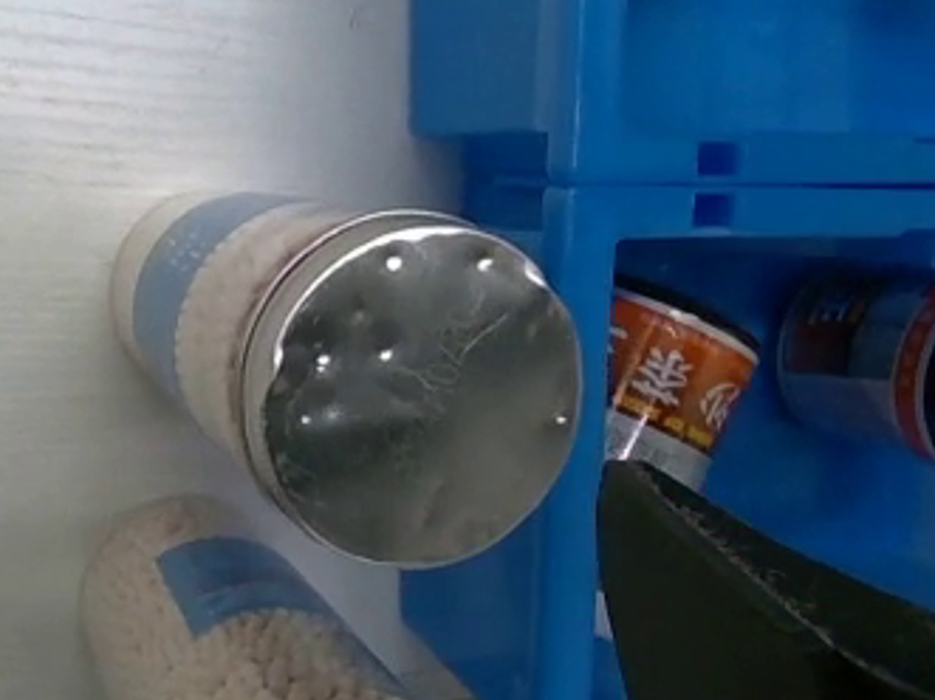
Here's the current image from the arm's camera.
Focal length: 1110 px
Estimate how far from the lens the blue bin @ (781,63) is.
a. 25.3 inches
b. 14.2 inches

b

Give the horizontal offset in the image from the fingertips to the blue bin @ (781,63).
a. left: 6.0 inches
b. right: 6.0 inches

b

